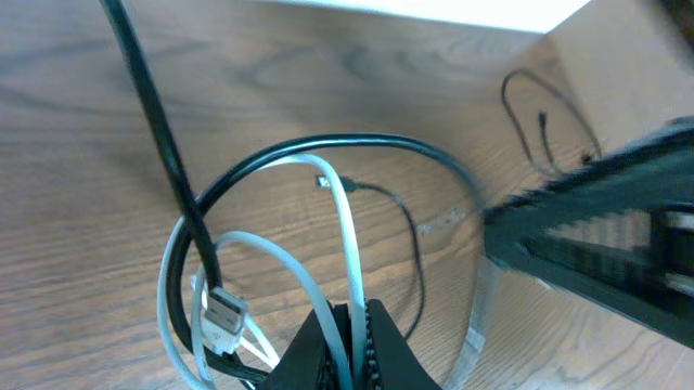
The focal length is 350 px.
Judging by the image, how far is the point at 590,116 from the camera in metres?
0.72

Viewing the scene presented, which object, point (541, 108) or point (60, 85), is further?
point (541, 108)

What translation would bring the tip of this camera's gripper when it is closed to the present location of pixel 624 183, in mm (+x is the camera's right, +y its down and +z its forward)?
(86, -37, 13)

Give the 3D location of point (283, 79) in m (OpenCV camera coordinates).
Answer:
(-0.071, -0.125, 0.380)

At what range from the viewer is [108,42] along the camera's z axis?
11.89 inches

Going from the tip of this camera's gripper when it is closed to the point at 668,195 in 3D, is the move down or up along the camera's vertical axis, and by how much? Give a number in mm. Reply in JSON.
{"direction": "up", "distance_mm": 34}

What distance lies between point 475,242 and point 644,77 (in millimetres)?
503

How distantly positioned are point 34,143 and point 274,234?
0.19 metres

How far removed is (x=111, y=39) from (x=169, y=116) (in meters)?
0.08

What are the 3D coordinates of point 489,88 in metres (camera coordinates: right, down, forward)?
(0.229, -0.176, 0.575)

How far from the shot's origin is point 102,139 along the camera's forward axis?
0.28 meters

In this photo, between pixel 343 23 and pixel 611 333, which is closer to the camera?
pixel 343 23

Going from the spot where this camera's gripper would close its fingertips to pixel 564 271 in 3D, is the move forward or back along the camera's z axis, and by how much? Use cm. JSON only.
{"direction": "forward", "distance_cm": 3.0}

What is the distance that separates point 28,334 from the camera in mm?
221

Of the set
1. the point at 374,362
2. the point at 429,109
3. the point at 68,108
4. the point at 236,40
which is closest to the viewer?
the point at 374,362

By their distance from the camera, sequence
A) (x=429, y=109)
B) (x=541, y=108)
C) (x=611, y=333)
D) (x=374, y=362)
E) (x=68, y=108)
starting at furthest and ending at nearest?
(x=541, y=108)
(x=611, y=333)
(x=429, y=109)
(x=68, y=108)
(x=374, y=362)

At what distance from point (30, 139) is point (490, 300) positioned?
1.540 feet

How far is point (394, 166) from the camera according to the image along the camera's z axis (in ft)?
1.37

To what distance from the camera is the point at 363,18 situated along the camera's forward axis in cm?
47.8

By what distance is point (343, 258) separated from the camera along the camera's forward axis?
1.138ft

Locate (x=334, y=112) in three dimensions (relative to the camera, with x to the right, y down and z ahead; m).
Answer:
(-0.017, -0.095, 0.401)

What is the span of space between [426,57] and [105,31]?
395mm

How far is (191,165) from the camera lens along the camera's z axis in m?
0.30

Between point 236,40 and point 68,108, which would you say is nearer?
point 68,108

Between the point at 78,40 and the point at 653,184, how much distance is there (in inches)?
15.28

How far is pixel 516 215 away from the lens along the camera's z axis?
0.13 metres

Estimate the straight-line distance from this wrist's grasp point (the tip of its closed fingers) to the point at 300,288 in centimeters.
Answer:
23.1
